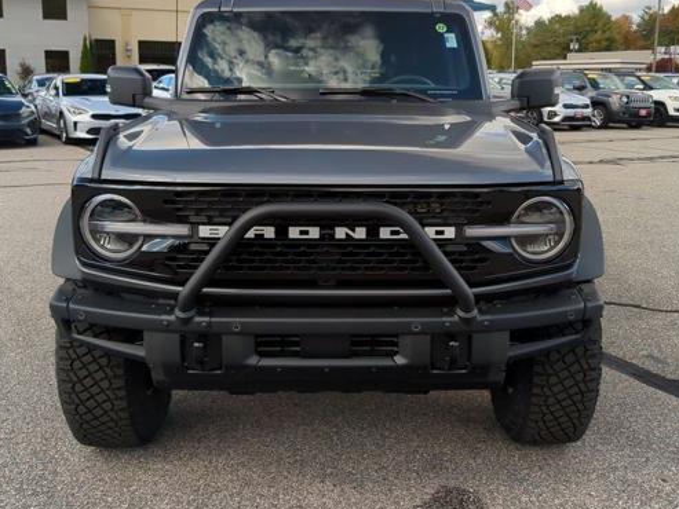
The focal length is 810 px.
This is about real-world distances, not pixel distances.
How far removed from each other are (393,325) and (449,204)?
1.50 feet

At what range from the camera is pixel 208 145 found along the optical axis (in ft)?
9.66

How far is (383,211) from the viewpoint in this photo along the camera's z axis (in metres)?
2.65

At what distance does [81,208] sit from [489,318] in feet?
4.81

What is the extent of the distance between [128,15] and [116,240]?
150 feet

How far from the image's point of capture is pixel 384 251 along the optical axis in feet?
9.06

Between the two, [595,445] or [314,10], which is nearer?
[595,445]

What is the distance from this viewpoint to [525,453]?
11.3 feet

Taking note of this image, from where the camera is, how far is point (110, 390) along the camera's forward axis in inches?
124

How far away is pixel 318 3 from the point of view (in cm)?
440

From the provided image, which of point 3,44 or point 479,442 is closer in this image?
point 479,442

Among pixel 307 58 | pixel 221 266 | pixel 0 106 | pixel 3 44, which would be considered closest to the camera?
pixel 221 266

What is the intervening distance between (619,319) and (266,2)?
3.00 meters

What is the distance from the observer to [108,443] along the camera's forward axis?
3330mm

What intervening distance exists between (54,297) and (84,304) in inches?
6.7

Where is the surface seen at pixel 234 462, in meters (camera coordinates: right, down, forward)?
(-0.43, 0.86, 3.36)

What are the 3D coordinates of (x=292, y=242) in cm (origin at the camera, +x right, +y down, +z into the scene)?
(-16, -4, 275)

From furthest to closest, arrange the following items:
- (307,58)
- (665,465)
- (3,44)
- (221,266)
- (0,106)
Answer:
(3,44)
(0,106)
(307,58)
(665,465)
(221,266)

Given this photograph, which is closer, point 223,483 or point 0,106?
point 223,483

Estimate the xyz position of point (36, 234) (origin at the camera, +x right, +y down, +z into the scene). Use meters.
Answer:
(-2.91, -0.19, 7.80)

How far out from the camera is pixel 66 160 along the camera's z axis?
558 inches

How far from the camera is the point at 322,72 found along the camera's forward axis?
4.14m

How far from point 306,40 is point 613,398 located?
2.39 metres
